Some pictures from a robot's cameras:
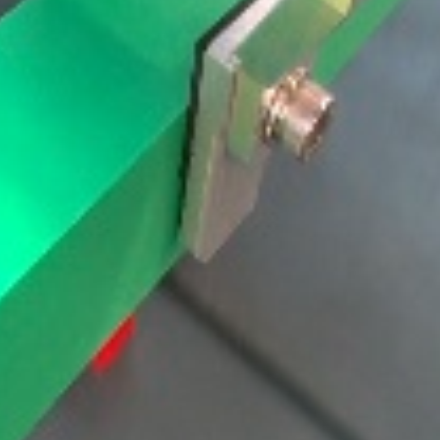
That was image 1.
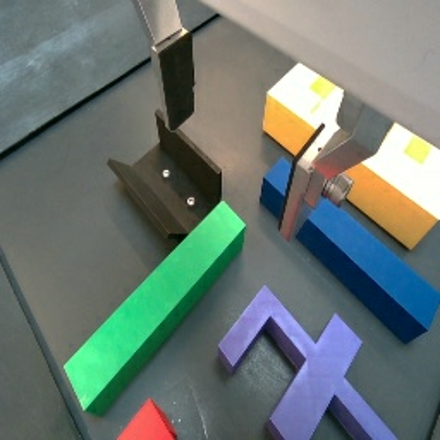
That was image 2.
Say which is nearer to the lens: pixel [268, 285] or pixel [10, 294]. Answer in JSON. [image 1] {"estimate": "pixel [10, 294]"}
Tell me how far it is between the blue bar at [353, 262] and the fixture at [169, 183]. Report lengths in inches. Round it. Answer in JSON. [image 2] {"estimate_in": 9}
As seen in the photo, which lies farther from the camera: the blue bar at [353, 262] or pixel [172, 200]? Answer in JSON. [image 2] {"estimate": "pixel [172, 200]"}
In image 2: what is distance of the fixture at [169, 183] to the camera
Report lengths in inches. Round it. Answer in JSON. {"estimate_in": 14}
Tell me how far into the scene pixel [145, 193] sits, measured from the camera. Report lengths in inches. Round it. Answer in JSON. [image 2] {"estimate_in": 13}
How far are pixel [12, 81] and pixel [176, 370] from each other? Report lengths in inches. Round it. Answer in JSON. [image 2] {"estimate_in": 15}
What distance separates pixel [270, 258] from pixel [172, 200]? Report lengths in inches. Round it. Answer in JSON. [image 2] {"estimate_in": 5}
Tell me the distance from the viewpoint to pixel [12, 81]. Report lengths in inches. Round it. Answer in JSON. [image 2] {"estimate_in": 15}
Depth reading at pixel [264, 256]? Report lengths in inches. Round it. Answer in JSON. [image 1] {"estimate_in": 15}
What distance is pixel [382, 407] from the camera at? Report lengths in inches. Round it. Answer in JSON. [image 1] {"estimate_in": 14}
